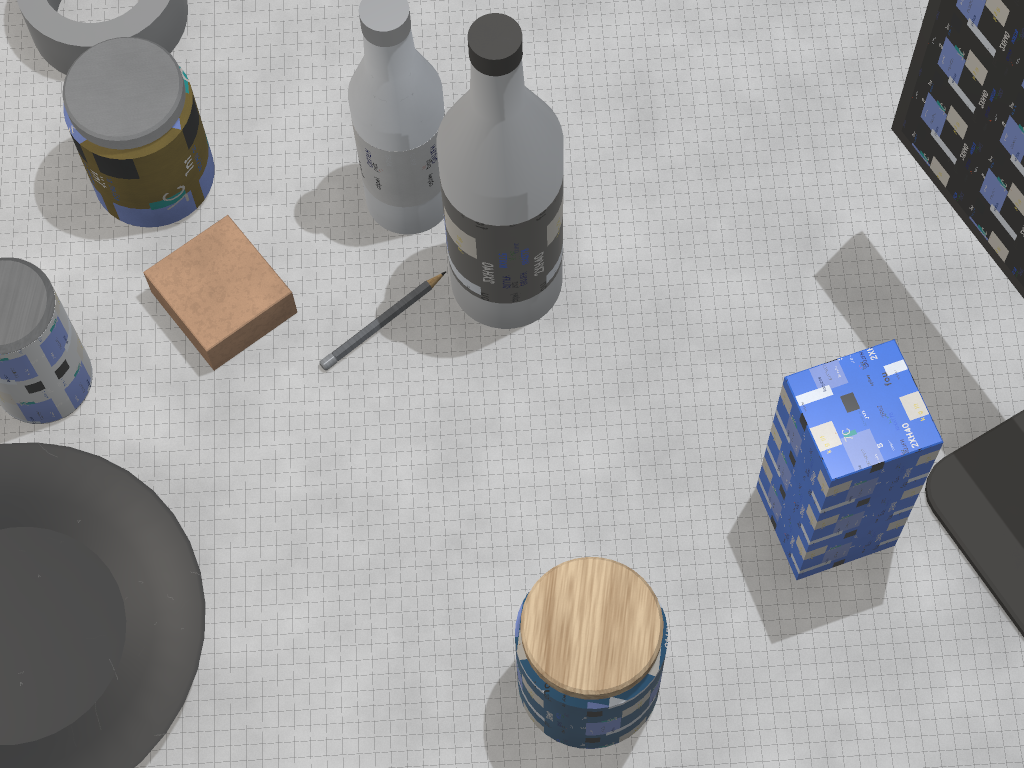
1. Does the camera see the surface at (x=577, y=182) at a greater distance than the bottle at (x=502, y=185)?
yes
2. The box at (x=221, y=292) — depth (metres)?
1.37 meters
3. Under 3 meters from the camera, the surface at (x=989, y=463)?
yes
